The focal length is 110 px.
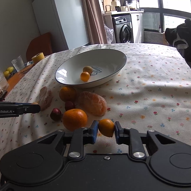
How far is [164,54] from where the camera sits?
33.5 centimetres

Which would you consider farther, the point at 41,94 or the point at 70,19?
the point at 70,19

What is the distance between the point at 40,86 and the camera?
0.352 m

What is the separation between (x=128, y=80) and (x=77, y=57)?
0.676 ft

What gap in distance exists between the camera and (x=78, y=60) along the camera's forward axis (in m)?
0.369

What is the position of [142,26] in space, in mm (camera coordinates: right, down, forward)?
(1113, -1703, 2118)

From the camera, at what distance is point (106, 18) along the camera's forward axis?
134.0 centimetres

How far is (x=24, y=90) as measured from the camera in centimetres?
36.9

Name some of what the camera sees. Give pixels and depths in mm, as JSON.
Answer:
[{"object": "counter", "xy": [155, 87], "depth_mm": 216}, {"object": "small orange", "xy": [106, 127], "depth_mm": 126}, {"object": "bowl", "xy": [111, 54], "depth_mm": 338}]

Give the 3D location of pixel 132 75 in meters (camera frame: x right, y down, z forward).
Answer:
(0.098, -0.053, 0.276)

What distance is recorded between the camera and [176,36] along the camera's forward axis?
2.488 feet

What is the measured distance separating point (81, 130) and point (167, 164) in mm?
72

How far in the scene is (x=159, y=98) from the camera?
19.7 cm

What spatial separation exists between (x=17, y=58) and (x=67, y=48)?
22.70 inches

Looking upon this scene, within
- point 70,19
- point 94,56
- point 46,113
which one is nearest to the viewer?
point 46,113

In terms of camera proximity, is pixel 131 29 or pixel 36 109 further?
pixel 131 29

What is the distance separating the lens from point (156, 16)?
1833 millimetres

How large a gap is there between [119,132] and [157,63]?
0.292 m
